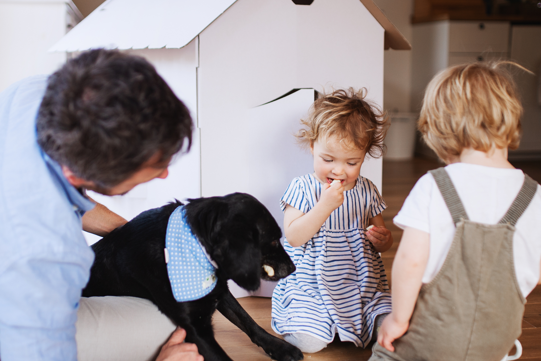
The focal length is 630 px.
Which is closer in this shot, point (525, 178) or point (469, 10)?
point (525, 178)

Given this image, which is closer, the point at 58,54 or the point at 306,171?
the point at 306,171

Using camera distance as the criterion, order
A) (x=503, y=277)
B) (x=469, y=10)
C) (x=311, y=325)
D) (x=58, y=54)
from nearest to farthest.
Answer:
(x=503, y=277), (x=311, y=325), (x=58, y=54), (x=469, y=10)

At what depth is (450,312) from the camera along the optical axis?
1084 mm

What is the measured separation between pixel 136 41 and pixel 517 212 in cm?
111

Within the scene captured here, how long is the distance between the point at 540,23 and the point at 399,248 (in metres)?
3.88

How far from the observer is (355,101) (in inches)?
56.9

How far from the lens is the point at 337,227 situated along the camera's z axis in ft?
4.98

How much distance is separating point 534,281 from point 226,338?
0.66 m

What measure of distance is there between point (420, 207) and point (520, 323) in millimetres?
273

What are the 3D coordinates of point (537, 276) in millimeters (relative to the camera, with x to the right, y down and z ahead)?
(454, 163, 1099)

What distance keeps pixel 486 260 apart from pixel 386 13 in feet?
12.7

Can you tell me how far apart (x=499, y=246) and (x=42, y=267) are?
0.71m

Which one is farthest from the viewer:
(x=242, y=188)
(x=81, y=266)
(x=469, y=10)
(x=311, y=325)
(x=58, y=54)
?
(x=469, y=10)

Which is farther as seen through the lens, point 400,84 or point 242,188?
point 400,84

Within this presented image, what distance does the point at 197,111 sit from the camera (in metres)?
1.64

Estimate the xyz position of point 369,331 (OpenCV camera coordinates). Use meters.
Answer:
(0.21, 0.32, 1.37)

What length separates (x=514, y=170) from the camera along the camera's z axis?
1.07m

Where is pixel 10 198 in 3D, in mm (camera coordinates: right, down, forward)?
(-351, 25, 837)

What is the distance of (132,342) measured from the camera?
1.15 metres

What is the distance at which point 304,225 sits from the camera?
1401mm

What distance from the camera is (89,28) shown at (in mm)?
2003

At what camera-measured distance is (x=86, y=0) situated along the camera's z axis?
4.13 m
